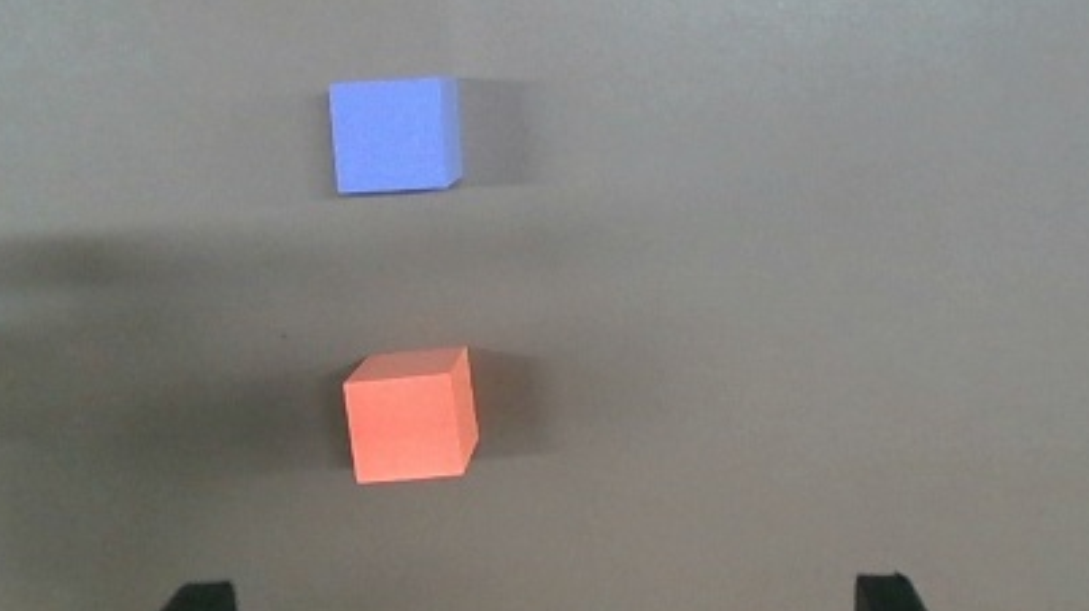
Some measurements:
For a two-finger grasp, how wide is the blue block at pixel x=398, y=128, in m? 0.067 m, roughly.
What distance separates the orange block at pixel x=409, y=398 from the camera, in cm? Somewhere near 59.5 cm.
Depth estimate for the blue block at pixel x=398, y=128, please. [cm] Estimated at 56.8 cm.
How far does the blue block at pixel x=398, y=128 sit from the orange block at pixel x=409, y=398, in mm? The distance is about 154 mm.
